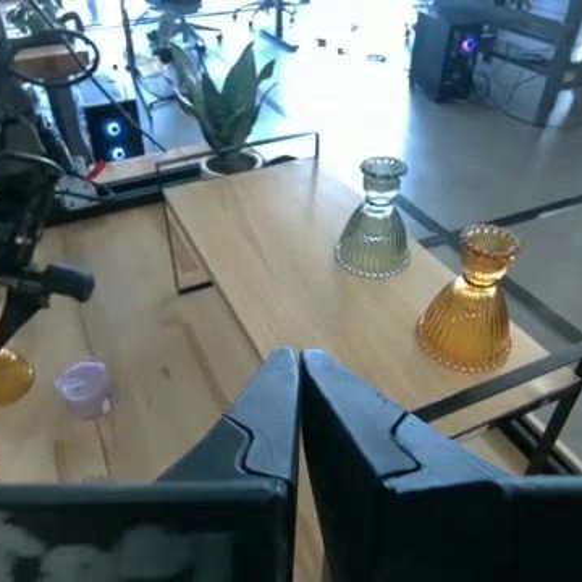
**Is the translucent purple holder at [83, 382] slimmer than 1in?**
No.

**Taking the ribbed amber holder at [463, 322] as the reference point, is the translucent purple holder at [83, 382] to the right or to the left in the picture?**
Left.

